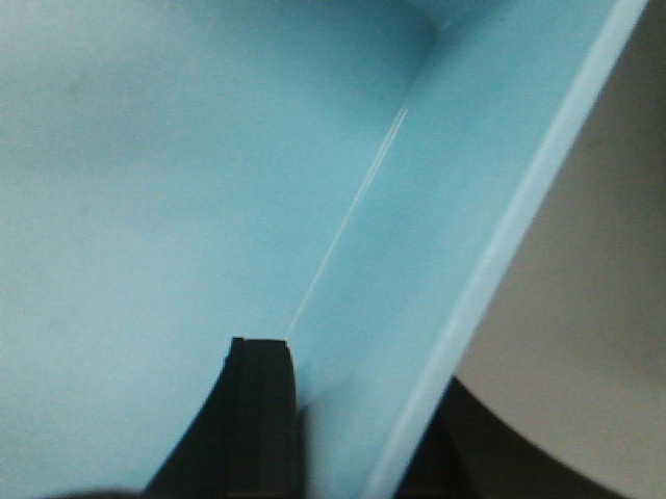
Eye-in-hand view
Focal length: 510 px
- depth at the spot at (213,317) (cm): 17
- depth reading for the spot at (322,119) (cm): 17
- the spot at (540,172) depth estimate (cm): 8
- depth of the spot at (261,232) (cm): 17
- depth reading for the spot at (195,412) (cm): 16
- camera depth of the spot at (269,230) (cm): 17
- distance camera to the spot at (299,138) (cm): 18
